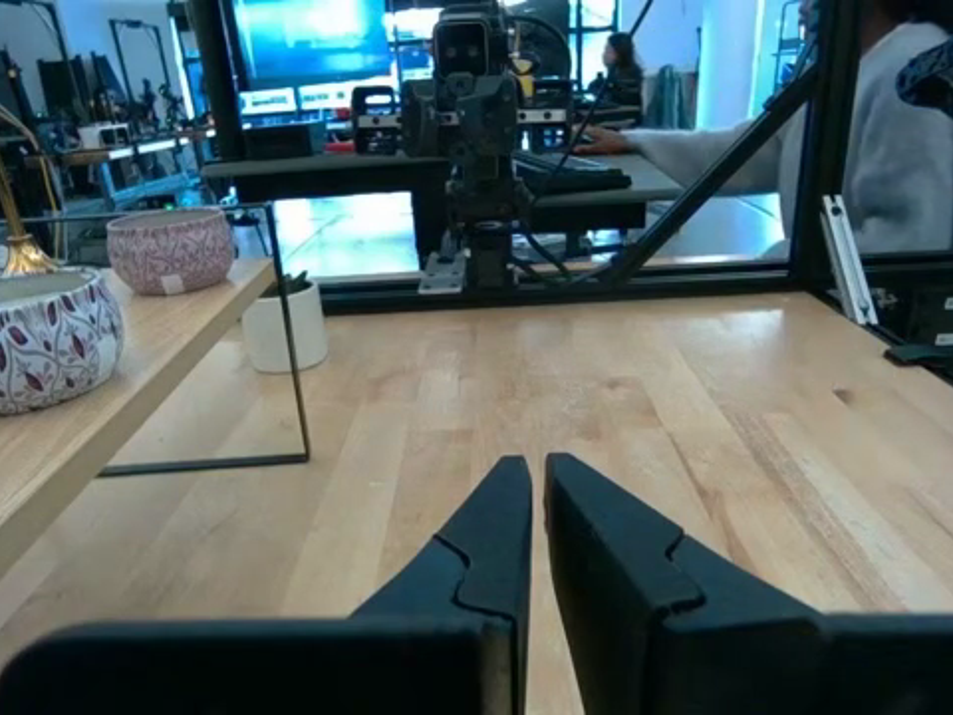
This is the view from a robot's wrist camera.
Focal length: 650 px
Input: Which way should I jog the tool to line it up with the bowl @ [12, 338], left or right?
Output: Going by the photo, left.
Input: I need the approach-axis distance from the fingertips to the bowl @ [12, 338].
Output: 8.9 centimetres from the fingertips.
